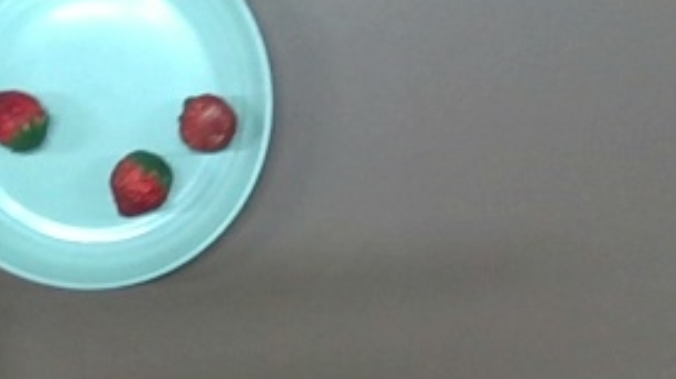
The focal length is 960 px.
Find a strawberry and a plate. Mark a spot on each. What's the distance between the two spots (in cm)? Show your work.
Strawberry: at (143, 178), depth: about 50.1 cm
Plate: at (94, 8), depth: about 50.6 cm
Offset across the image: about 9.5 cm
Depth offset = 50.6 - 50.1 = 0.5 cm
Distance = sqrt(offset across the image^2 + depth offset^2) = sqrt(9.5^2 + 0.5^2) = 9.5 cm
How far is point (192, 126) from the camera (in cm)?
49.5
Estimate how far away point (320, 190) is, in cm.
53.4
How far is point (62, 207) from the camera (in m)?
0.531
